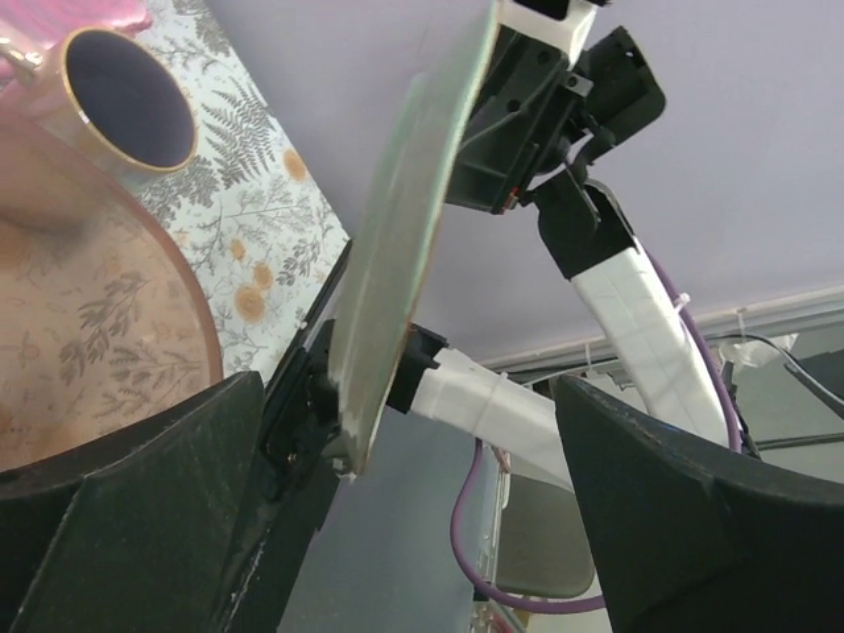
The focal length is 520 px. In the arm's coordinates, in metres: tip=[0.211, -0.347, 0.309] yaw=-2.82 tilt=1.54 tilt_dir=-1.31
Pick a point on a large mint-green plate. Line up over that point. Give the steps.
Large mint-green plate: pixel (391, 251)
Where the gripper would land: (378, 391)
Error right in the image ≈ -0.025 m (measured in the arm's xy plane; from this camera angle, the point appears right of the landing spot)
Error up in the image ≈ 0.027 m
Image right, in the arm's axes = (cos(yaw), sin(yaw)) = (cos(-2.82), sin(-2.82)) = (-0.949, -0.316)
Image up, in the arm's axes = (-sin(yaw), cos(yaw)) = (0.316, -0.949)
Move = error right × image right + error up × image up = -0.025 × (-0.949, -0.316) + 0.027 × (0.316, -0.949) = (0.032, -0.018) m
Target = tip + move = (0.211, -0.347) + (0.032, -0.018) = (0.243, -0.365) m
Distance to move = √(0.032² + (-0.018)²) = 0.037 m
Lined up before the move (within 0.02 m)? 0.037 ≥ 0.02, so no
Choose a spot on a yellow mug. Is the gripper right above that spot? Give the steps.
Yellow mug: pixel (98, 91)
Where the gripper would land: (378, 391)
Error right in the image ≈ -0.055 m
Error up in the image ≈ 0.239 m
Image right, in the arm's axes = (cos(yaw), sin(yaw)) = (cos(-2.82), sin(-2.82)) = (-0.949, -0.316)
Image up, in the arm's axes = (-sin(yaw), cos(yaw)) = (0.316, -0.949)
Move = error right × image right + error up × image up = -0.055 × (-0.949, -0.316) + 0.239 × (0.316, -0.949) = (0.128, -0.209) m
Target = tip + move = (0.211, -0.347) + (0.128, -0.209) = (0.339, -0.556) m
Distance to move = √(0.128² + (-0.209)²) = 0.245 m
Lined up (within 0.02 m)? 0.245 ≥ 0.02, so no
